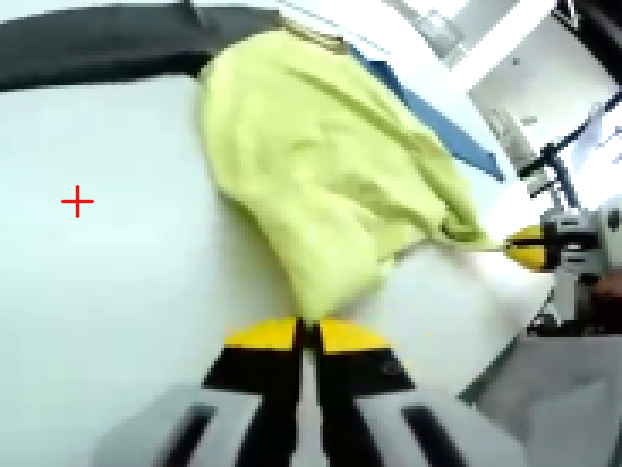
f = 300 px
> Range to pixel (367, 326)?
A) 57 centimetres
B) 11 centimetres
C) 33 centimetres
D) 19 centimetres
D)
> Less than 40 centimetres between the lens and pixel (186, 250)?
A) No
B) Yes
B)
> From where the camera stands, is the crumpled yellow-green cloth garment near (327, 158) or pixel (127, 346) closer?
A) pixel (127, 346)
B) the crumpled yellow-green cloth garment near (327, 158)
A)
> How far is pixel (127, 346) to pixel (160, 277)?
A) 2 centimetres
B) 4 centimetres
B)
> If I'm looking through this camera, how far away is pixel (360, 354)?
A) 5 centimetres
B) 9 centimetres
B)
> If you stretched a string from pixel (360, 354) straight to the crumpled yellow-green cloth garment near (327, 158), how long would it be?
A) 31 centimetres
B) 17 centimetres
B)
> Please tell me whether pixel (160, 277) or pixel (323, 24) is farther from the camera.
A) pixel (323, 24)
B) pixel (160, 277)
A)
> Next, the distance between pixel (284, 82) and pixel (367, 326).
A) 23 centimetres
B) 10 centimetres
A)
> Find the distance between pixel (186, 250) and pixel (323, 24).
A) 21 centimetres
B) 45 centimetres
B)
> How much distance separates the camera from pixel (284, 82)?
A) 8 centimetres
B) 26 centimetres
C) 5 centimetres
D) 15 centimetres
B)
